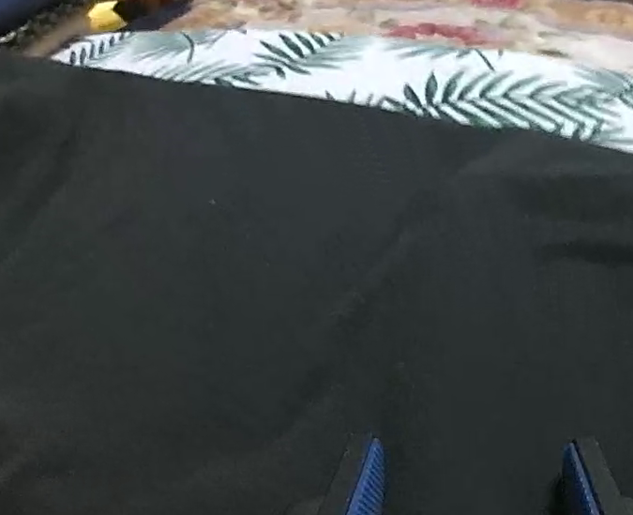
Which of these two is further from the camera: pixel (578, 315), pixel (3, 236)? pixel (3, 236)
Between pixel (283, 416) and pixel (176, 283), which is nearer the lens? pixel (283, 416)
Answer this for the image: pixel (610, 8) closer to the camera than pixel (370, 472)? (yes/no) no
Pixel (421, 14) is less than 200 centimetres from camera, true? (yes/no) yes
